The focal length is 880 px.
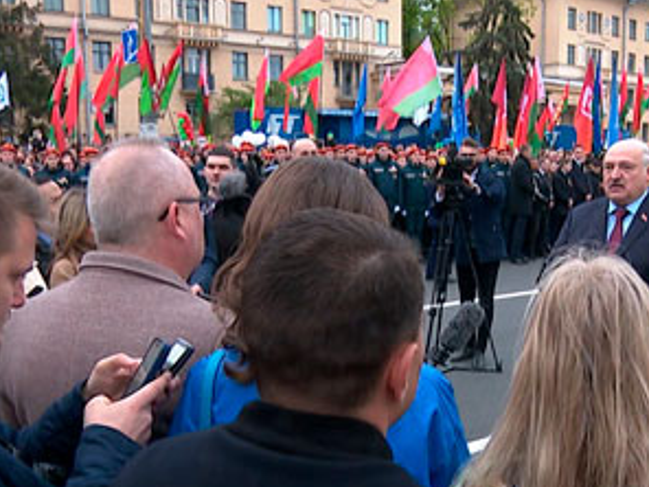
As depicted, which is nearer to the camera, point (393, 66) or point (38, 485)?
point (38, 485)

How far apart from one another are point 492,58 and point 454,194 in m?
48.9

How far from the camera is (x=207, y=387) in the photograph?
7.28ft

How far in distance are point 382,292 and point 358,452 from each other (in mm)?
252

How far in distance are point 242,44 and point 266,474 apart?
191ft

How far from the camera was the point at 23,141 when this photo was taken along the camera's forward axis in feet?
150

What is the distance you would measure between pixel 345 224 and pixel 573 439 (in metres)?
0.70

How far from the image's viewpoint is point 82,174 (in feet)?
52.2

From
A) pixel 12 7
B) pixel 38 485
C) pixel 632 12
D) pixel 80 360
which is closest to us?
pixel 38 485

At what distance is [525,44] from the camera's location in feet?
182

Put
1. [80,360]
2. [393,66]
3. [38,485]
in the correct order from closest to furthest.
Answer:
1. [38,485]
2. [80,360]
3. [393,66]

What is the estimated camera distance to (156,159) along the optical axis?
275cm

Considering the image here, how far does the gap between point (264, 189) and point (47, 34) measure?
52711 mm

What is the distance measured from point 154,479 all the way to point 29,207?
0.86 meters

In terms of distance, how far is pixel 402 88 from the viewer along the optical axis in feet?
47.1

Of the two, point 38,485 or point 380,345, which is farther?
point 38,485

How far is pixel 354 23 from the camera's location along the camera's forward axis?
203ft

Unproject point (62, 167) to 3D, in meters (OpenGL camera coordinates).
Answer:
(-4.82, 1.37, -17.65)

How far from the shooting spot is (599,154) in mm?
19870

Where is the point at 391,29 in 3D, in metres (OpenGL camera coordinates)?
(4.97, 15.03, -63.64)

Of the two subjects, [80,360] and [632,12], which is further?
[632,12]

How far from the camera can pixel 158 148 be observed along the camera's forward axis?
2.81 meters

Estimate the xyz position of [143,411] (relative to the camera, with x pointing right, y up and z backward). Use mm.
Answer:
(-379, -363, -1942)
